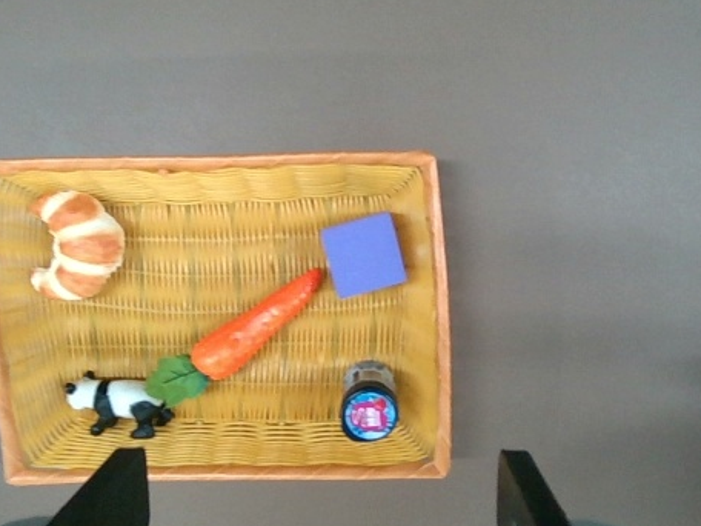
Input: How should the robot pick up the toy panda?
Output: Grip it gently across the middle of its body and lift it straight up.
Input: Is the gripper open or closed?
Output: Open
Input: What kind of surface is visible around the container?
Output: A plain gray surface
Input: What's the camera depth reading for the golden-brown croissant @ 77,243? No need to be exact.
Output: 512 mm
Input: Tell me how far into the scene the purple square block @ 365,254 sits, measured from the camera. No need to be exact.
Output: 501 mm
